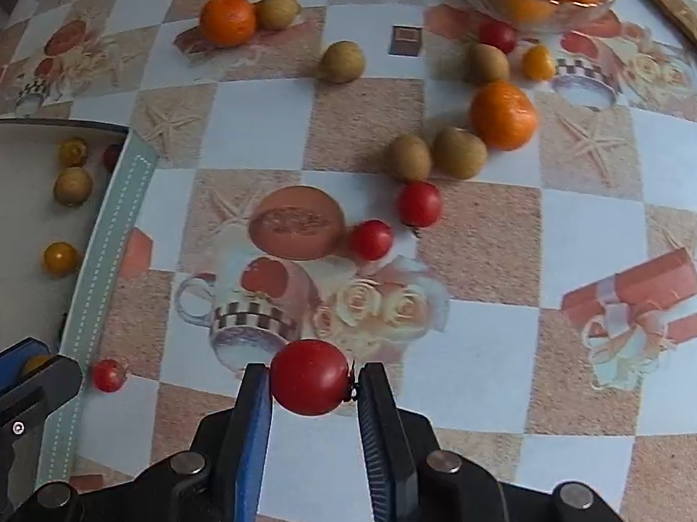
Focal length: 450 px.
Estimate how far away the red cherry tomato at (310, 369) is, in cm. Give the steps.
True span ≈ 2.1 cm
Edges: (310, 339), (310, 415)
Span in the image = 415 − 339 = 76 px
Distance = focal length × true span ÷ span in the image = 450 × 2.1 ÷ 76 = 12.4 cm
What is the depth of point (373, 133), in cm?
23.8
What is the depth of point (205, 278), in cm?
24.2
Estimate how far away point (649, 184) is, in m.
0.197
